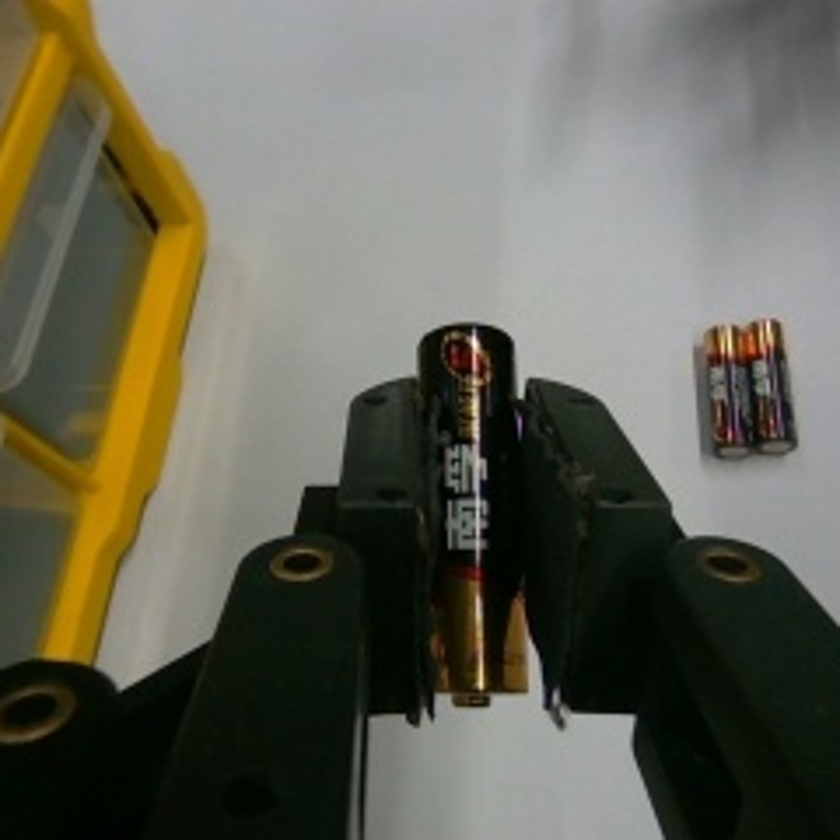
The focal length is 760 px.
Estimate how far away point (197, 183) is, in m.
0.37
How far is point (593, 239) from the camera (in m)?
0.32
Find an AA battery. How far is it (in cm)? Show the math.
Pixel: (467, 376)
Edge pixels: (465, 327), (483, 701)
Size in pixels = √((483 - 465)² + (701 - 327)²) = 374 px
Real size ≈ 4.9 cm
Depth = focal length × real size / size in pixels = 760 × 4.9 / 374 = 10.0 cm
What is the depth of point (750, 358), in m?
0.28
